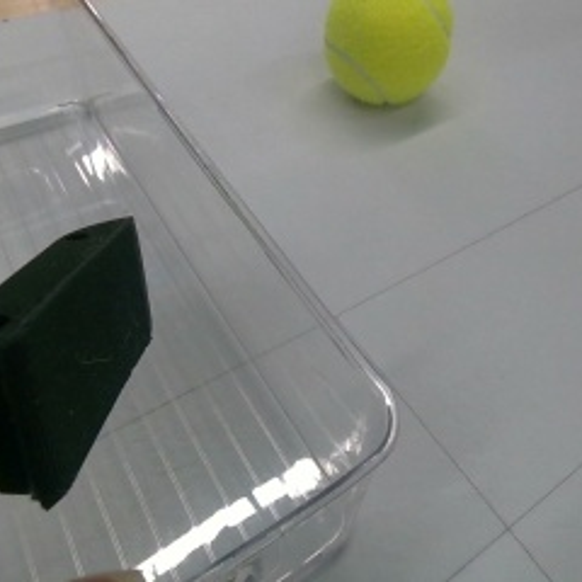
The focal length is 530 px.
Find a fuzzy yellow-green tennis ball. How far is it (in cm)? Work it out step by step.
Location: (386, 35)
Opposite edges: (326, 52), (447, 52)
Size in the image = 447 - 326 = 121 px
Physical size ≈ 6.0 cm
Depth = focal length · physical size / size in the image = 530 · 6.0 / 121 = 26.3 cm
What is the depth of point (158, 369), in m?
0.176
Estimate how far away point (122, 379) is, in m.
0.088
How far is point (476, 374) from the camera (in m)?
0.187
